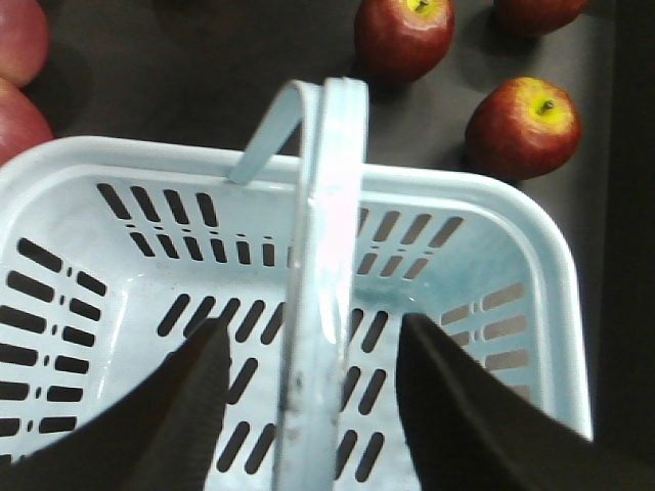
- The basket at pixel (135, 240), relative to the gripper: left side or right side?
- Left.
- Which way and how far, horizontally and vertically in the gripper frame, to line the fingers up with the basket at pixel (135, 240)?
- 0.113 meters left; 0.056 meters down.
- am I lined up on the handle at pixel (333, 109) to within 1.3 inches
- Nope.
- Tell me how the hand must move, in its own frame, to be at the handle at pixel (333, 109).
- 0.005 meters right; 0.051 meters up; 0.038 meters forward.
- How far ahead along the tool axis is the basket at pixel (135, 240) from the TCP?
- 0.199 meters.
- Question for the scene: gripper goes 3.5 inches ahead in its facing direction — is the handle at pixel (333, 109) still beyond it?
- Nope.
